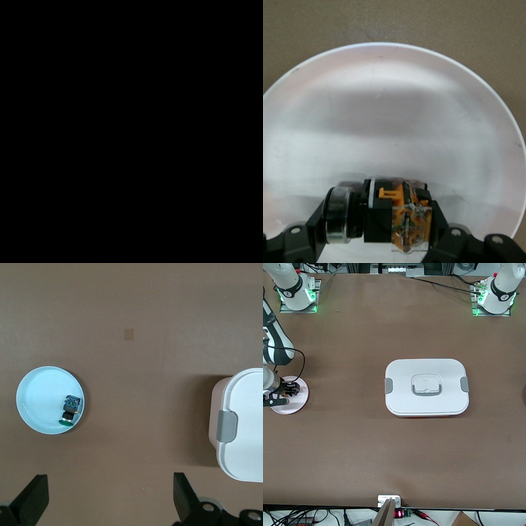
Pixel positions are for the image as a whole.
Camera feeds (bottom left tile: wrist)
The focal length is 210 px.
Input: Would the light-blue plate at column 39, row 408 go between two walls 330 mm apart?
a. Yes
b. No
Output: a
